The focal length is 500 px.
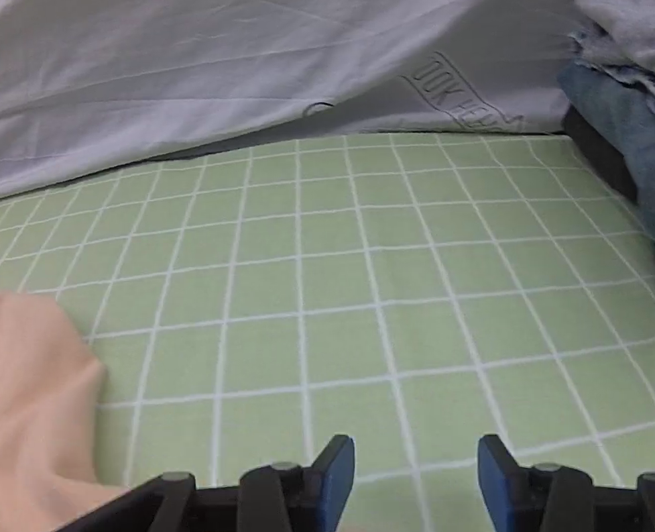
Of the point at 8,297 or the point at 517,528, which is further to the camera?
the point at 8,297

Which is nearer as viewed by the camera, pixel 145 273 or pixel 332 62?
pixel 145 273

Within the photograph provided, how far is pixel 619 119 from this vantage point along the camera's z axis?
244 mm

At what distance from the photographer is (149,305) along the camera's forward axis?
0.260m

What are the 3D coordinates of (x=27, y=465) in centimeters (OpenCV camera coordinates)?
(-13.9, 8.1, 18.2)

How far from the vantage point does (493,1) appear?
1.082ft

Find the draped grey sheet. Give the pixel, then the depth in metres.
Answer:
[208, 4], 0.361 metres

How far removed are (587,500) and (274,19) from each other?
39.5 cm

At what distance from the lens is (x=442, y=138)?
401 mm

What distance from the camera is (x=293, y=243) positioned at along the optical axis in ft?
0.963

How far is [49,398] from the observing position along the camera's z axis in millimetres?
212

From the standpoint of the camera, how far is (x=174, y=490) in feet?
0.274

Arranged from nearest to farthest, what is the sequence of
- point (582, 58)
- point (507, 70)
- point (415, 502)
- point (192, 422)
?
point (415, 502) < point (192, 422) < point (582, 58) < point (507, 70)

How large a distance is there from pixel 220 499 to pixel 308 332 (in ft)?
0.487

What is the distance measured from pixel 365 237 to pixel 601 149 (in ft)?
0.623

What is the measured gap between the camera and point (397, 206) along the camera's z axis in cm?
31.9

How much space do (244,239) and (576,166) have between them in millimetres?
263

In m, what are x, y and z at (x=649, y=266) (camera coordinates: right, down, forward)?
(0.189, -0.004, 0.253)
